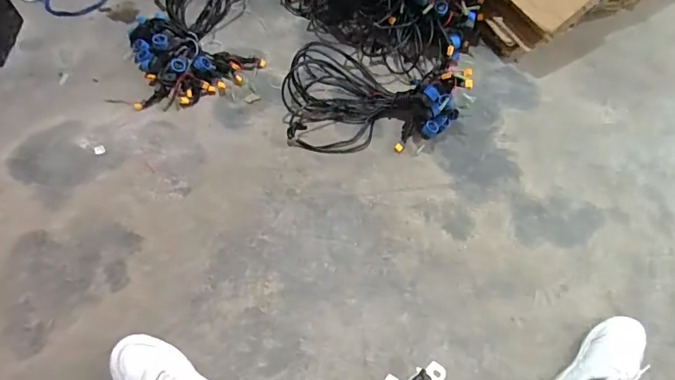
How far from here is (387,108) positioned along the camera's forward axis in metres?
1.073

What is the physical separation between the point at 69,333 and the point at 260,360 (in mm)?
339

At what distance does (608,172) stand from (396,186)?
0.509 metres

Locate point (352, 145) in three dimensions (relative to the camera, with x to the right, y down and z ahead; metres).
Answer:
(0.037, -0.102, 1.058)

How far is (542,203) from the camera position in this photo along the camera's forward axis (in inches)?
38.98

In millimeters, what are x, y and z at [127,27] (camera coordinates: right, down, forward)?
(-548, -427, 1259)

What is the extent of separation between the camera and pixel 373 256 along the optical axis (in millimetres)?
927

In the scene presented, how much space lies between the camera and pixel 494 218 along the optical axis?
976mm

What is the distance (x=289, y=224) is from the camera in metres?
0.961

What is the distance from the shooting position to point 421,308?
0.886 meters

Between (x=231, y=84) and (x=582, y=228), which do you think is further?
(x=231, y=84)

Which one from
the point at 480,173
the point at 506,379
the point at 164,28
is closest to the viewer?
the point at 506,379

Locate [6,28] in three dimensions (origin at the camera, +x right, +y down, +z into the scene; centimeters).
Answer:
(-82.6, -40.6, 122.8)

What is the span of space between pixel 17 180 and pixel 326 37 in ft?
2.512

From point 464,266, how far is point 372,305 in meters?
0.213

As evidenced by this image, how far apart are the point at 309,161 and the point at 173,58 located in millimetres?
414

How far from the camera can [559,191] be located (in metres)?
1.003

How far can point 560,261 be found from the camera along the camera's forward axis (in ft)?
3.035

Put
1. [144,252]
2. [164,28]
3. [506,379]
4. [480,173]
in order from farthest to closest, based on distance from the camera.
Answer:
1. [164,28]
2. [480,173]
3. [144,252]
4. [506,379]

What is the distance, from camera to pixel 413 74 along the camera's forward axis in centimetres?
113.4

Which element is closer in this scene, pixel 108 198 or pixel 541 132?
pixel 108 198

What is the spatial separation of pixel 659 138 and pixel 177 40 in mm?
1187

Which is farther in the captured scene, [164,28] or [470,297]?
[164,28]
